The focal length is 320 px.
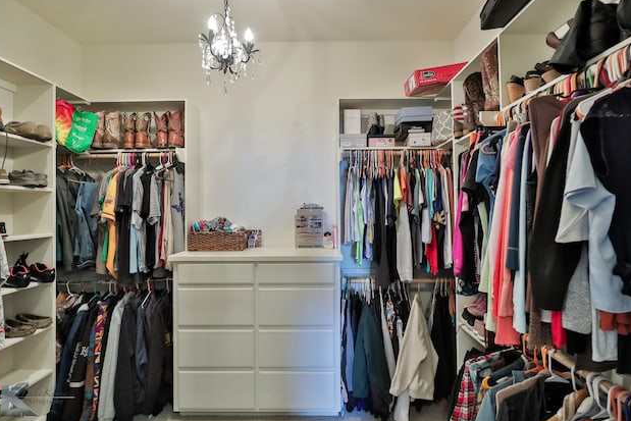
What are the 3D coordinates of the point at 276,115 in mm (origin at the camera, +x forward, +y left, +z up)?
(2649, 323, 792)

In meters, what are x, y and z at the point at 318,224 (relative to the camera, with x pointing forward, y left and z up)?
(2.42, -0.02, -0.11)

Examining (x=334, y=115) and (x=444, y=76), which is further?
(x=334, y=115)

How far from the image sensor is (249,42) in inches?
62.9

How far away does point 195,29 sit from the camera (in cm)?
245

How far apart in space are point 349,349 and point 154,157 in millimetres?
2065

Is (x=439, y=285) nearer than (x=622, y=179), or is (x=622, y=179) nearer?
(x=622, y=179)

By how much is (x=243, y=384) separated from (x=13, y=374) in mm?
1452

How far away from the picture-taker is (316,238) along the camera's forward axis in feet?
7.95

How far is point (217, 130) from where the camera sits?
2.65m

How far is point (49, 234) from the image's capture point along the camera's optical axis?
2.11 meters

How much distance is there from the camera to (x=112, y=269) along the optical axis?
227 cm

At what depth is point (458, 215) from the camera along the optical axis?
5.12 ft

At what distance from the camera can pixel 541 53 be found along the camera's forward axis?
1.53m

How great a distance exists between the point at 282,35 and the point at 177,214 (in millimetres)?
1647

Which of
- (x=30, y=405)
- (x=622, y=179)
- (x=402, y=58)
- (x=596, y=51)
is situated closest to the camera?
(x=622, y=179)

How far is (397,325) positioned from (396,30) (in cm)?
224

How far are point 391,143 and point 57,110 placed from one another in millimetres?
2391

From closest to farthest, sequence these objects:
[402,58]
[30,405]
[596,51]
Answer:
[596,51]
[30,405]
[402,58]

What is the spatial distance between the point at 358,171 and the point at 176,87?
169 cm

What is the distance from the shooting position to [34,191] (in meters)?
2.02

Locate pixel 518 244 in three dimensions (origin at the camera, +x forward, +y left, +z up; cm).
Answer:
(107, -68, -11)

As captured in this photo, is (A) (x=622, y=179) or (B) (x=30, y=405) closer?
(A) (x=622, y=179)
